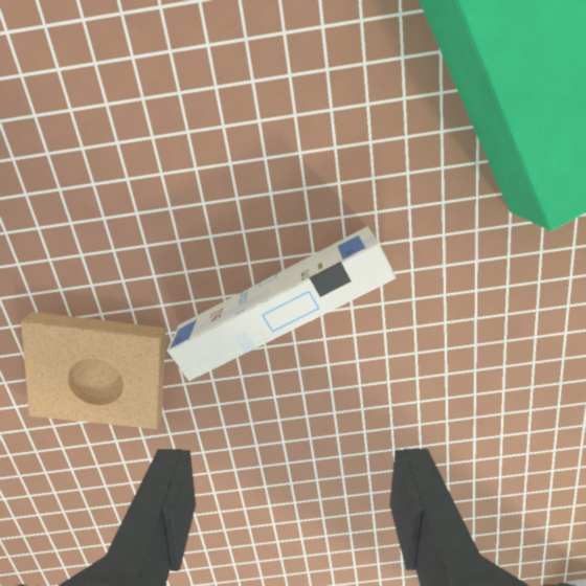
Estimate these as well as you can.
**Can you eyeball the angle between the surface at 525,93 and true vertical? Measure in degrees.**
90

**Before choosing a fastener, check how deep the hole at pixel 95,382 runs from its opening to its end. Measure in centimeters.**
0.6

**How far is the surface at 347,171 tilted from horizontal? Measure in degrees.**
0

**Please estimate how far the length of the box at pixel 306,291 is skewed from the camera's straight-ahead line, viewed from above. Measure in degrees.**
64

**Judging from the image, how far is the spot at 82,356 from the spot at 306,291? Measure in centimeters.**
11.6

